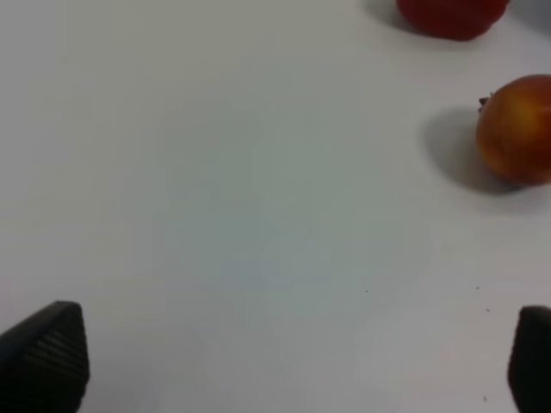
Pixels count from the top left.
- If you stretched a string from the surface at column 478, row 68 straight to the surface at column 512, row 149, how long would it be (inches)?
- The surface at column 512, row 149 lies at a distance from the surface at column 478, row 68 of about 5.4 inches.
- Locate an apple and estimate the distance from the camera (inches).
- column 518, row 129, 14.5 inches
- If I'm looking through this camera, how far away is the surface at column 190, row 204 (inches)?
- In this image, the depth of the surface at column 190, row 204 is roughly 15.7 inches.
